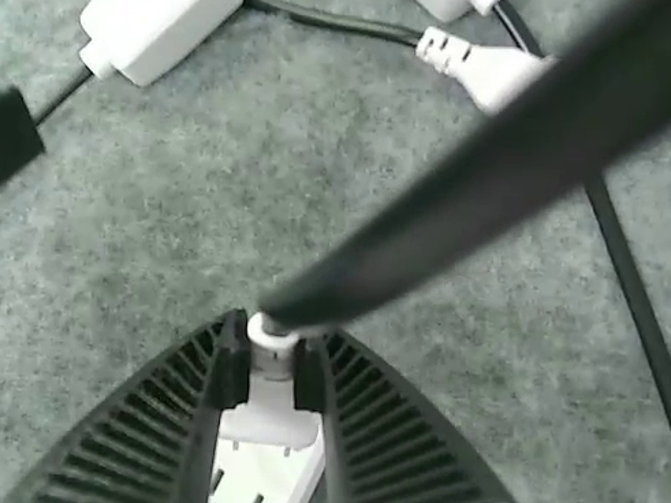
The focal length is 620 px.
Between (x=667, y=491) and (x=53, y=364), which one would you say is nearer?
(x=667, y=491)

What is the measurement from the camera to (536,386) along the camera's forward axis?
0.173 meters

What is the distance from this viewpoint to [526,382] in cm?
17.3

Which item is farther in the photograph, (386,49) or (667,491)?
(386,49)

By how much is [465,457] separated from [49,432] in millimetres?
145

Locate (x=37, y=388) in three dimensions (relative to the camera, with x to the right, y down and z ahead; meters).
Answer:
(-0.093, 0.043, 0.191)

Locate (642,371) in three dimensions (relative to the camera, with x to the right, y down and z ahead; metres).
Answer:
(0.080, 0.031, 0.170)

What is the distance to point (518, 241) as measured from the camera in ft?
0.598

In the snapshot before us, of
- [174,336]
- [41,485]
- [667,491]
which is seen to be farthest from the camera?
[174,336]

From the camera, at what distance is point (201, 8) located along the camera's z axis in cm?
19.5

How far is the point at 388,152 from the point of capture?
0.193 metres

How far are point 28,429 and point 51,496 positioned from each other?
125 mm

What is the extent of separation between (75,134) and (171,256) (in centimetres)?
5.9

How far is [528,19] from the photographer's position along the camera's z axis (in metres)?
0.199

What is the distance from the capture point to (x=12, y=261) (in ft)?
0.668

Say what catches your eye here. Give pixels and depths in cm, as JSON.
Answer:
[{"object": "white plug", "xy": [480, 60], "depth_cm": 18.1}]

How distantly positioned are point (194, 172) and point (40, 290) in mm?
64

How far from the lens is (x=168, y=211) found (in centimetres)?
19.9
